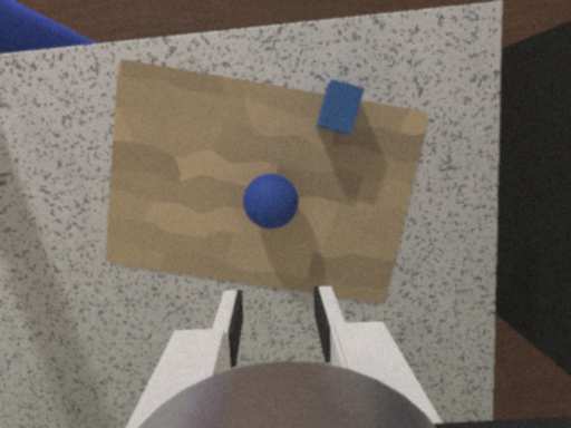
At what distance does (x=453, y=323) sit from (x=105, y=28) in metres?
1.14

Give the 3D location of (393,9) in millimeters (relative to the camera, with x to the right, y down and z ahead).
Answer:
(303, -577, 1024)

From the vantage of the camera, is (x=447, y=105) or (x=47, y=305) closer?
(x=447, y=105)

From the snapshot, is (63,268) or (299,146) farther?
(63,268)

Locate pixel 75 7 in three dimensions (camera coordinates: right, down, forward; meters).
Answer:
(-0.589, -0.580, 1.018)

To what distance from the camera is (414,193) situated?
1.547 feet

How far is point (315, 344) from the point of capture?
51.6 centimetres

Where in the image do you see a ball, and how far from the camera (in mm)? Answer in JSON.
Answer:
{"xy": [270, 201], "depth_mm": 403}

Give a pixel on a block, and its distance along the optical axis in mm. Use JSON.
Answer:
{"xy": [339, 107], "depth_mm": 402}

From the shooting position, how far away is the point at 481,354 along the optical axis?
52.1 centimetres

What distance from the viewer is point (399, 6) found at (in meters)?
1.02

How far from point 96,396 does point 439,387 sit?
19.77 inches

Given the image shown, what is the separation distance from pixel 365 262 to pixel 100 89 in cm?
39.9

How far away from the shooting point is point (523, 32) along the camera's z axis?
1.04 m

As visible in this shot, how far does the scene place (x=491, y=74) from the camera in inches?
17.39

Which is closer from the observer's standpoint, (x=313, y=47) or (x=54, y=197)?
(x=313, y=47)

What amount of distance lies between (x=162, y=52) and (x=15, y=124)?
206 millimetres

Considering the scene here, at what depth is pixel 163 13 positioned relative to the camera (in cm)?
102.3

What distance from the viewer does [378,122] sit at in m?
0.45
